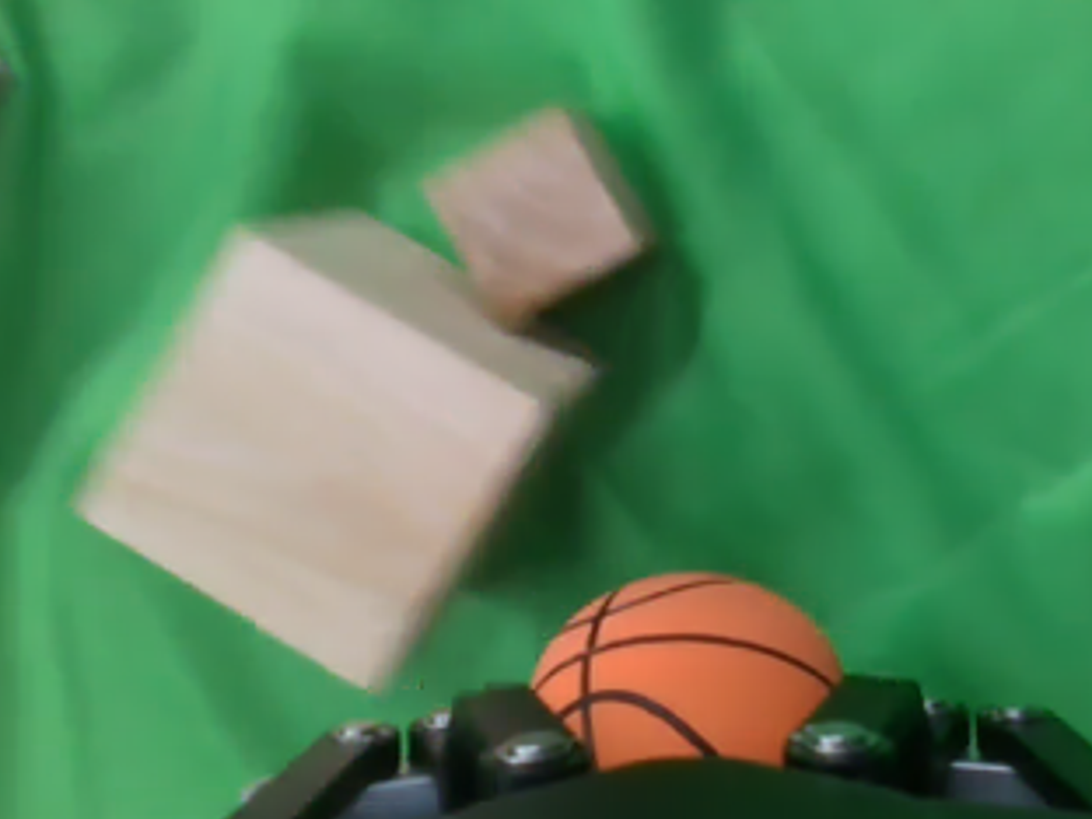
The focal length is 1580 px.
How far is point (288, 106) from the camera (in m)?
0.313
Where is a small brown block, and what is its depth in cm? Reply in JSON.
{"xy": [530, 211], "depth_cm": 28.9}
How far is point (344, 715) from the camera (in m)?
0.327
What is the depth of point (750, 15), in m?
0.309
